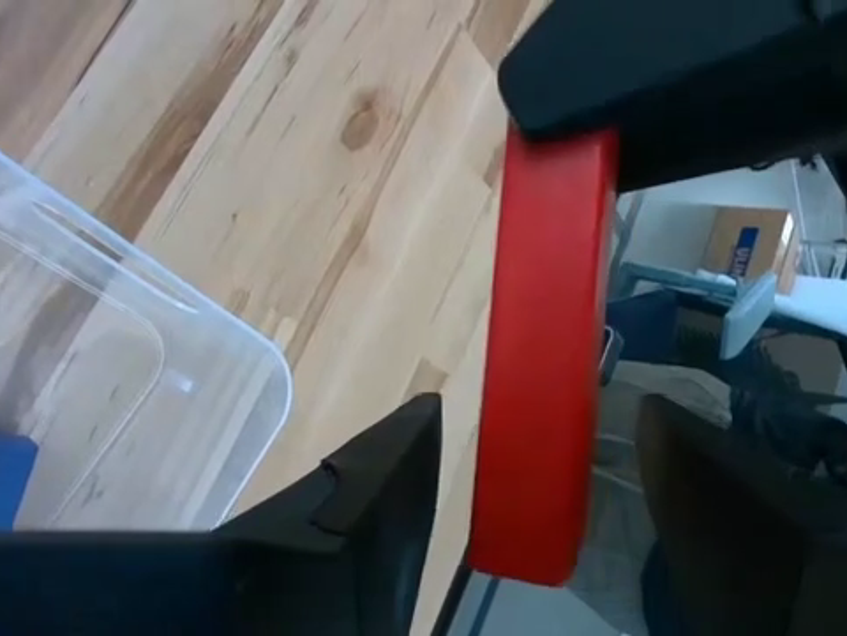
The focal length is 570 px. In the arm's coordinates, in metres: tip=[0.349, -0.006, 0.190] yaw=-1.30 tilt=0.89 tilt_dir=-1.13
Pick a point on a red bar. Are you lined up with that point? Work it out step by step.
Red bar: pixel (556, 202)
Where the gripper would land if lowered vertically: (139, 302)
Offset right in the picture ≈ -0.006 m (measured parallel to the ground, though from here the point appears right of the landing spot)
Offset up in the picture ≈ 0.041 m
Picture right, in the arm's axes = (cos(yaw), sin(yaw)) = (cos(-1.30), sin(-1.30)) = (0.267, -0.964)
Picture up, in the arm's axes = (-sin(yaw), cos(yaw)) = (0.964, 0.267)
Move = offset right × picture right + offset up × picture up = -0.006 × (0.267, -0.964) + 0.041 × (0.964, 0.267) = (0.038, 0.017) m
Target = tip + move = (0.349, -0.006) + (0.038, 0.017) = (0.387, 0.011) m
Length of the move = √(0.038² + 0.017²) = 0.042 m
Lined up (within 0.02 m)? 0.042 ≥ 0.02, so no
